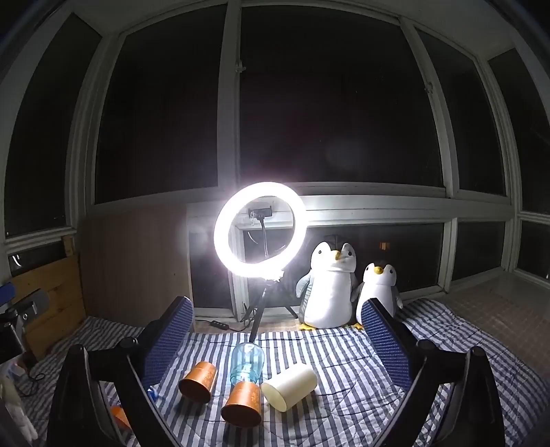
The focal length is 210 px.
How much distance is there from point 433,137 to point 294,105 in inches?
25.60

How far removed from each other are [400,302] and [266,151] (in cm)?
66.1

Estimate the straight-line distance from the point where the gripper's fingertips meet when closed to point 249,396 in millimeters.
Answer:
320

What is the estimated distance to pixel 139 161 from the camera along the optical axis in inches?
25.79

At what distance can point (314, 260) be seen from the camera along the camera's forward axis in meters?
0.670

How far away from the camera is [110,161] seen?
648mm

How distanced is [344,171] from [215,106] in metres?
0.523

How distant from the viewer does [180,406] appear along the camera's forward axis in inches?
12.41

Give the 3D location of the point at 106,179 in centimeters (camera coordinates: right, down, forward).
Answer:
(-71.7, -25.1, 65.9)

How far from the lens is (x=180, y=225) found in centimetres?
63.5

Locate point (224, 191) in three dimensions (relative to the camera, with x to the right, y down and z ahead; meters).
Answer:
(-0.166, -0.153, 0.662)

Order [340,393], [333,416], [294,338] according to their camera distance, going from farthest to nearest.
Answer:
[294,338], [340,393], [333,416]

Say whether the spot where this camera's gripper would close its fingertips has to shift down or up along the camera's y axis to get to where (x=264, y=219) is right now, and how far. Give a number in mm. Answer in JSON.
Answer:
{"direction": "up", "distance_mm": 96}

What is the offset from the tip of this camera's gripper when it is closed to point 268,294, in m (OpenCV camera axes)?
(-0.026, 0.138, 0.524)

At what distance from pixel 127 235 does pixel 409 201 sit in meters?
1.029

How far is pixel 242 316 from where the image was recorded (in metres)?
0.736

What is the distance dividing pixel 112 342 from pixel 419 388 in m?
0.790

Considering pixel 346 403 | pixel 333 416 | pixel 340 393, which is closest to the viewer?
pixel 333 416

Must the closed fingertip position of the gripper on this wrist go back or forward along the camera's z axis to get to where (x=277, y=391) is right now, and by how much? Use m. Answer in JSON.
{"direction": "forward", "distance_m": 0.188}

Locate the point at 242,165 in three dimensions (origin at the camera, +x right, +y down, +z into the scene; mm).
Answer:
(-116, -251, 698)

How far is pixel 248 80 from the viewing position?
64.6cm

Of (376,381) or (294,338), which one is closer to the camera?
(376,381)

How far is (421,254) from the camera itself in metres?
0.767

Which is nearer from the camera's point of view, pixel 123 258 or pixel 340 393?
pixel 340 393

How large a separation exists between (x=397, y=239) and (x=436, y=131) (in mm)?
574

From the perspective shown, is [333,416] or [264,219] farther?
[264,219]

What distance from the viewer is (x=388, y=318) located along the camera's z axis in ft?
0.292
